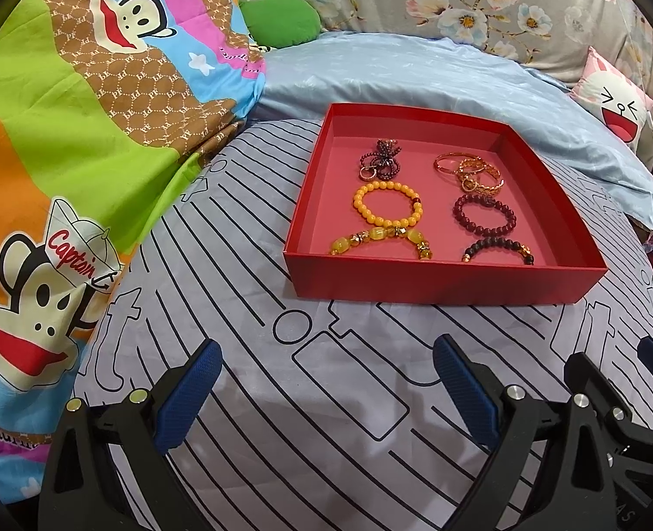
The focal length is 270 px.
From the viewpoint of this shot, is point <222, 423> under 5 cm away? no
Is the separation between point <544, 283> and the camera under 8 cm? no
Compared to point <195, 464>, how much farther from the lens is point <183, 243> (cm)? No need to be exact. 11 cm
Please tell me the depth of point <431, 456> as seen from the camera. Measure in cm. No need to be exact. 12 cm
